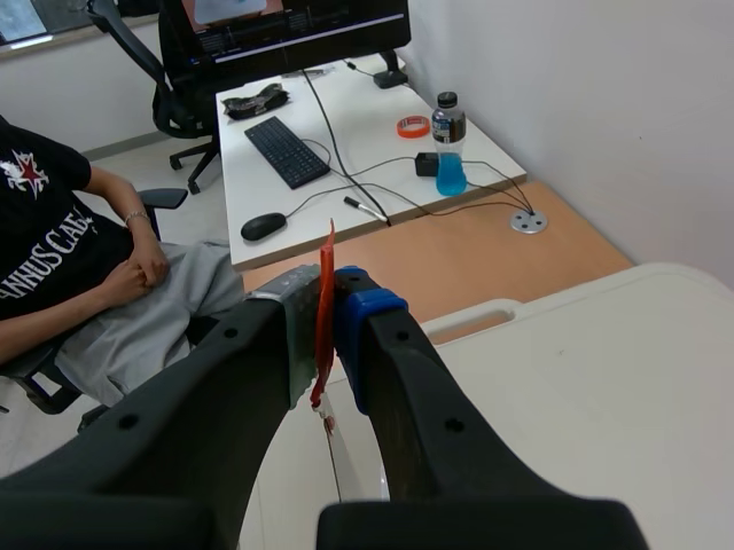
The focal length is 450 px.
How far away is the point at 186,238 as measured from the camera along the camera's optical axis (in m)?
2.313

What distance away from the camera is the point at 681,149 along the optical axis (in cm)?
62.8

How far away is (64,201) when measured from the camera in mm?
1134

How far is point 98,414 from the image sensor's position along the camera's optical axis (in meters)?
1.492

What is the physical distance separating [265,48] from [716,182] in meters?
1.086

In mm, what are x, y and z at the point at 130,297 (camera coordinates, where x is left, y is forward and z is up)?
(595, 1091, -60)

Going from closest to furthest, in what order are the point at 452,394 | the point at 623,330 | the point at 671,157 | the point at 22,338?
1. the point at 452,394
2. the point at 623,330
3. the point at 671,157
4. the point at 22,338

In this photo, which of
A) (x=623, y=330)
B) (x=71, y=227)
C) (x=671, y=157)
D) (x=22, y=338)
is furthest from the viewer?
(x=71, y=227)

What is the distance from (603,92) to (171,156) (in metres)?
2.670

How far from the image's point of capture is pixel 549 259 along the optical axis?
84.9 cm

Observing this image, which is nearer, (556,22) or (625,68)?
(625,68)

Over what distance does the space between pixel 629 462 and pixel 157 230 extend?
1.330 meters

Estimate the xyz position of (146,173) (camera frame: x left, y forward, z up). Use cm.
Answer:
(145.9, 286.1, 63.8)

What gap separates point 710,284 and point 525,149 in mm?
640

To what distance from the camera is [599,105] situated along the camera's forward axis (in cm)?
76.5

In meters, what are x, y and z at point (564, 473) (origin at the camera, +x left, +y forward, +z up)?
(-0.162, 0.376, -0.170)

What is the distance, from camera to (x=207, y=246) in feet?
4.102

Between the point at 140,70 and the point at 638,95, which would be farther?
the point at 140,70

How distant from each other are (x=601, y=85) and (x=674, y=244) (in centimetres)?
28.9

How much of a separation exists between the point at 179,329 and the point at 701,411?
1037mm

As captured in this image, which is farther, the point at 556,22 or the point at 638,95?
the point at 556,22

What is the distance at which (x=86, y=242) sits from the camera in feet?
3.716

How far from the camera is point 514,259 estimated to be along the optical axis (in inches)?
34.04
